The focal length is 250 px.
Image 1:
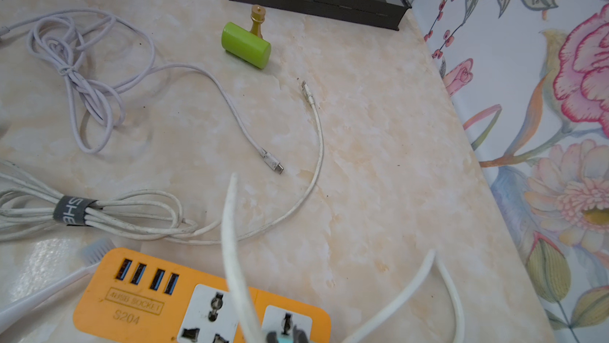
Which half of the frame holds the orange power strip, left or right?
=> left
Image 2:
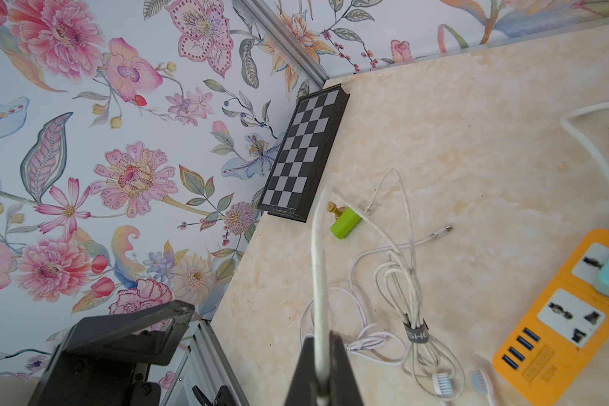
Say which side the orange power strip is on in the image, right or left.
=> right
